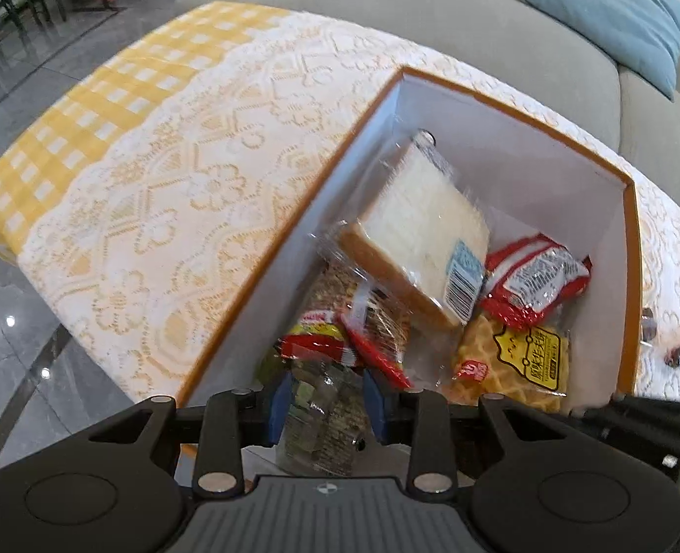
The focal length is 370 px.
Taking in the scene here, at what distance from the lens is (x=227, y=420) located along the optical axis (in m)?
0.082

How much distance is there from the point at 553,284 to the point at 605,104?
0.515 m

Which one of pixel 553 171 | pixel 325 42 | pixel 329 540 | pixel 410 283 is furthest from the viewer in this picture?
pixel 325 42

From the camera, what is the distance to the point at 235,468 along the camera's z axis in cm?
6.4

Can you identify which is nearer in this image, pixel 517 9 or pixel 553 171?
pixel 553 171

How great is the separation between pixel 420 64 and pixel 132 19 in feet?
6.179

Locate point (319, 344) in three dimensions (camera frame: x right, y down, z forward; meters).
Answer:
(-0.013, 0.042, 0.222)

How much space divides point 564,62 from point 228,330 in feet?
2.397

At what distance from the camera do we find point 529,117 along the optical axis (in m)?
0.234

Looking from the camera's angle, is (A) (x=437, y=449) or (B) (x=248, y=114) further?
(B) (x=248, y=114)

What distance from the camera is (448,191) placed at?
0.890 feet

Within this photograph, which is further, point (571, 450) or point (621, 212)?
point (621, 212)

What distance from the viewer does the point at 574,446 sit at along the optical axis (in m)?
0.062

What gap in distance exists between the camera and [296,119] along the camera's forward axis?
376 millimetres

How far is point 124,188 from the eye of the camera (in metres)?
0.330

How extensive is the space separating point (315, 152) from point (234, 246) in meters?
0.129

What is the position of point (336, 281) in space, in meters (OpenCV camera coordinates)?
(-0.003, 0.003, 0.240)

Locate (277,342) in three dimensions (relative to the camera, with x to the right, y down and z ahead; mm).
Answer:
(-40, 43, 233)

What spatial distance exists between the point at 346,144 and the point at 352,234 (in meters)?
0.055

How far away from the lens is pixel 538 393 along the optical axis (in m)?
0.197

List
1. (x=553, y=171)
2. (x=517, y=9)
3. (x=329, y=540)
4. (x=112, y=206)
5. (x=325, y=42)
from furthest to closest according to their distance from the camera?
(x=517, y=9) > (x=325, y=42) > (x=112, y=206) > (x=553, y=171) > (x=329, y=540)

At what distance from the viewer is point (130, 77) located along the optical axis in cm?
42.9

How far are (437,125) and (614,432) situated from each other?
10.23 inches
